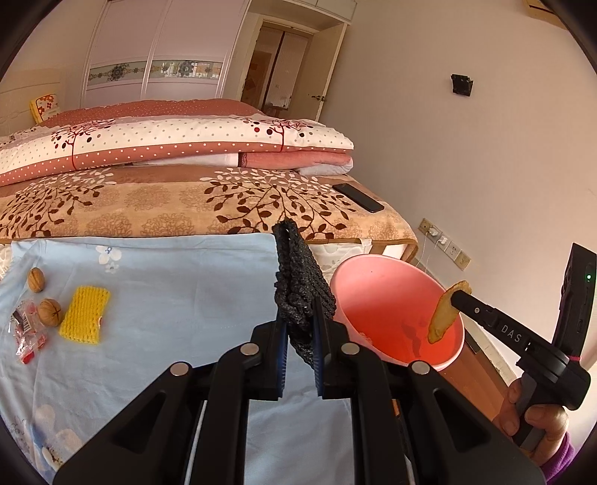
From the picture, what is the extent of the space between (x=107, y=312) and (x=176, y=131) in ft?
1.51

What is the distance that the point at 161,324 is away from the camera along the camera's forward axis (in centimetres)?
21.2

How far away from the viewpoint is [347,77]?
1.88 m

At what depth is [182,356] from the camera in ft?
0.63

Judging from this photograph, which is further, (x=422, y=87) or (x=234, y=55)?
(x=234, y=55)

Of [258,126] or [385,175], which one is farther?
[385,175]

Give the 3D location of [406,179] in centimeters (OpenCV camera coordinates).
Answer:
(74.9, -46.8, 143.9)

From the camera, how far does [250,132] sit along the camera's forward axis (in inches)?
21.11

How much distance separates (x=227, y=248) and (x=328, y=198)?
1.081 feet

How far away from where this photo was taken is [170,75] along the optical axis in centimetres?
159.2

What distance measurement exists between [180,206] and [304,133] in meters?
0.40

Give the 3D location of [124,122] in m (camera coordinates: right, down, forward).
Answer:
(-0.484, -0.343, 0.426)

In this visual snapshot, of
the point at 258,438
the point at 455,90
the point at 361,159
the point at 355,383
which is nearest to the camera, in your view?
the point at 355,383

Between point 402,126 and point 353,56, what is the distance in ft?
3.82

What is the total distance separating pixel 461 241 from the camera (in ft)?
3.57

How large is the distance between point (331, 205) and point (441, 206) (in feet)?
3.42

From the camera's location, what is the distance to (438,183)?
1210 millimetres

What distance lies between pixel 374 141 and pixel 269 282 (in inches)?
70.00

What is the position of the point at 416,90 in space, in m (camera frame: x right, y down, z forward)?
(0.847, -1.128, 1.222)

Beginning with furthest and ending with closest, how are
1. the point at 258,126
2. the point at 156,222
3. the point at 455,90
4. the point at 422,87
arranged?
the point at 422,87 > the point at 455,90 > the point at 258,126 > the point at 156,222

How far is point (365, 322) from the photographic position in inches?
17.24

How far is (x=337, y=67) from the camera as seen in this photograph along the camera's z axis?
6.488 ft

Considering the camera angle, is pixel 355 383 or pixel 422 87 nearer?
pixel 355 383
